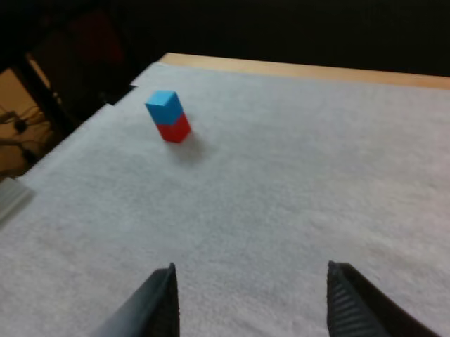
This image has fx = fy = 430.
Prompt: I'd like to know the width of the blue cube at column 164, row 108. No need to be exact.
Response: approximately 52 mm

